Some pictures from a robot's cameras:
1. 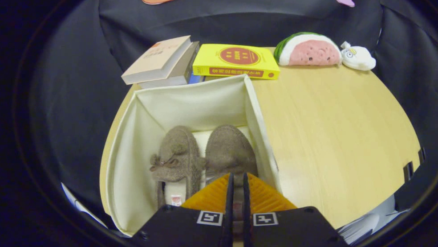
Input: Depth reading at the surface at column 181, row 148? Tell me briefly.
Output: Looks like 9.7 in.
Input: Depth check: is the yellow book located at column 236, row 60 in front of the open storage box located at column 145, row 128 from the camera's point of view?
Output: nope
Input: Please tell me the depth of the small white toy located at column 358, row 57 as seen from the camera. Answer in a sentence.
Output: The depth is 12.7 in.
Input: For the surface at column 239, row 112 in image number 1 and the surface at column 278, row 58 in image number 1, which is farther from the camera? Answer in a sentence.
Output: The surface at column 278, row 58 in image number 1 is farther.
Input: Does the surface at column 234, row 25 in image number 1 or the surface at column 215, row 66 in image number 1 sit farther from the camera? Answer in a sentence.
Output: My answer is the surface at column 234, row 25 in image number 1.
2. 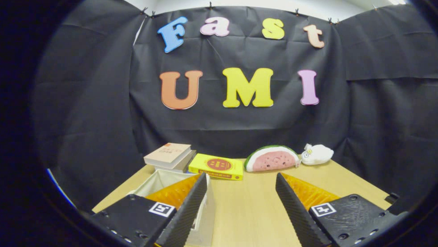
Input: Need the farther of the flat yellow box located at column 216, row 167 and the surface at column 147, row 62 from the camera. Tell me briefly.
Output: the surface at column 147, row 62
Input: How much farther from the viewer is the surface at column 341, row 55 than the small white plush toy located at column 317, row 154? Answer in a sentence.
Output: The surface at column 341, row 55 is 4.6 in farther back.
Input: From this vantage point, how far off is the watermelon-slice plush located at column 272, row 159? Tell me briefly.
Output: Maybe 26.7 in.
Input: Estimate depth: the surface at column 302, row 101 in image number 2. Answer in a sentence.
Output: Its depth is about 36.0 in.
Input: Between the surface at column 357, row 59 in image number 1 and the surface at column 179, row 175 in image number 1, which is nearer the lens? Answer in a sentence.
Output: The nearer one is the surface at column 179, row 175 in image number 1.
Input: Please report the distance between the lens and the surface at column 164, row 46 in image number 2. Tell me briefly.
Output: Roughly 40.5 in.
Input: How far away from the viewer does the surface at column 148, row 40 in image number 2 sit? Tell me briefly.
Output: Looks like 40.3 in.
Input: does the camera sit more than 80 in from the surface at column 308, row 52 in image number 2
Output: nope
